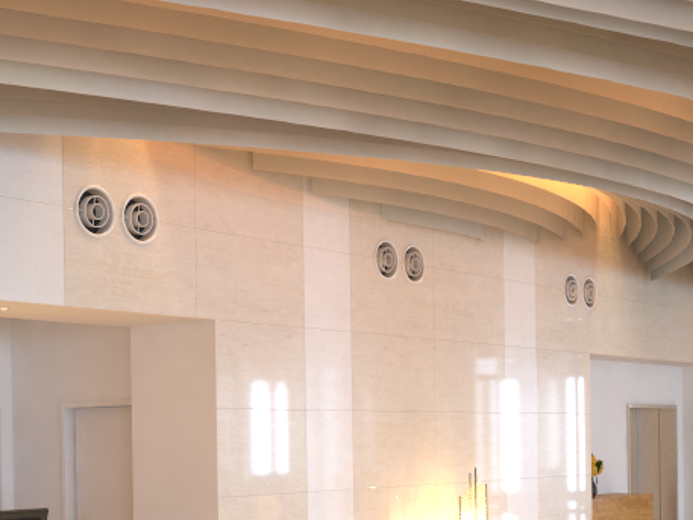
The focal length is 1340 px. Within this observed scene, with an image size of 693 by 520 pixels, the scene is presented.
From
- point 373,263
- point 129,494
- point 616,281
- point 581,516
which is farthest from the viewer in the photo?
point 616,281

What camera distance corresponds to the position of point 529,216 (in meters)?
12.9

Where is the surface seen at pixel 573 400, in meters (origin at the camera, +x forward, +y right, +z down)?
(14.02, 2.39, 1.47)

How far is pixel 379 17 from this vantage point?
6219 mm

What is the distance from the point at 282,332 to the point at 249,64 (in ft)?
11.4

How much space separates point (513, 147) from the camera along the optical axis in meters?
8.85

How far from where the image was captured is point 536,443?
13.3 meters

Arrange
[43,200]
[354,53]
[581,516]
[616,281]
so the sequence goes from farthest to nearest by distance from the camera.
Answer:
1. [616,281]
2. [581,516]
3. [43,200]
4. [354,53]

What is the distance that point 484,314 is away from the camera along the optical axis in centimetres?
1277

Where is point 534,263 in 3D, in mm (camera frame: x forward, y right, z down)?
(13597, 1888, 35)

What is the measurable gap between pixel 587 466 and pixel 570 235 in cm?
244

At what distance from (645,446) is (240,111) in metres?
10.7

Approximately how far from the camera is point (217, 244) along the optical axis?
9978mm

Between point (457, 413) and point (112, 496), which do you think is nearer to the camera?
point (112, 496)

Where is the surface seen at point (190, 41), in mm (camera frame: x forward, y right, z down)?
(7191, -804, -1110)

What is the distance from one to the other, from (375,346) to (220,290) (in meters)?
1.90

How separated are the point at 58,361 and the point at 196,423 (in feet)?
6.15

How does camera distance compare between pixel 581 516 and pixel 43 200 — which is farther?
pixel 581 516

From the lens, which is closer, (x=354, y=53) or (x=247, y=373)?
(x=354, y=53)

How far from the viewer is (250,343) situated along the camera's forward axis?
33.3 ft

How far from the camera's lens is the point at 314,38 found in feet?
24.4

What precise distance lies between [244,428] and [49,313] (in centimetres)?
172

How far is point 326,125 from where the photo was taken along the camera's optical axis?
7928 millimetres
